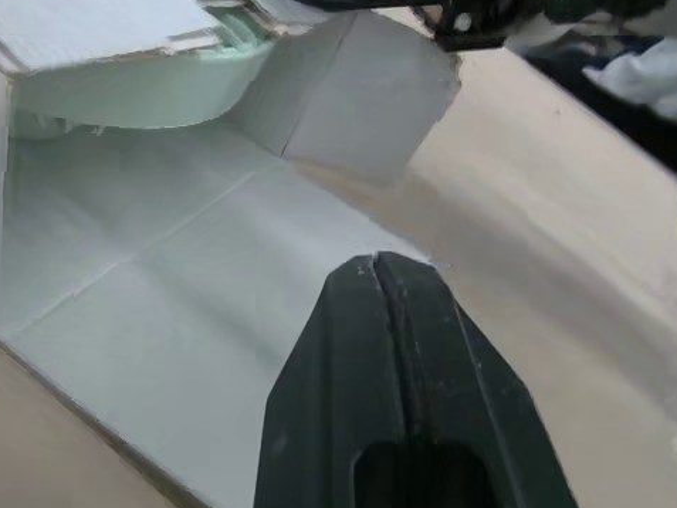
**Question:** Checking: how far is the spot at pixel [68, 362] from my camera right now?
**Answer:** ~14.8 centimeters.

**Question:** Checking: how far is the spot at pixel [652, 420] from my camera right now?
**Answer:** ~27.2 centimeters.

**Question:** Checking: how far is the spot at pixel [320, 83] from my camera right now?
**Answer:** ~24.6 centimeters.

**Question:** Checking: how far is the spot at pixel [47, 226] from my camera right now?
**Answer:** ~17.2 centimeters.

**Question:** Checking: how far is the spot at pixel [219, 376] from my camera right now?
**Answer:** ~16.7 centimeters.

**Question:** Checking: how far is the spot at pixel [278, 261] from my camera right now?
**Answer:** ~21.4 centimeters.

